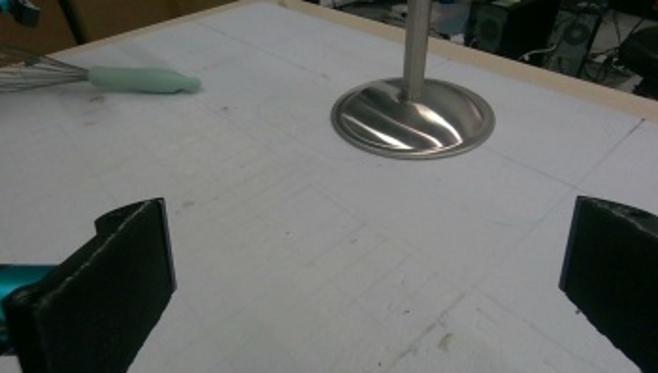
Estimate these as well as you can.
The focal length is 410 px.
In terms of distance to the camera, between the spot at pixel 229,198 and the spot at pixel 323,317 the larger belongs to the spot at pixel 229,198.
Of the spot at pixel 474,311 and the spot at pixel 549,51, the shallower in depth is the spot at pixel 474,311.
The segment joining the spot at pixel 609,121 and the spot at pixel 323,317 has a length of 0.307 m.
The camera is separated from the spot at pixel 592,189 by 0.291 m.
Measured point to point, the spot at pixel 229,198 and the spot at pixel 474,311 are 0.183 m apart.
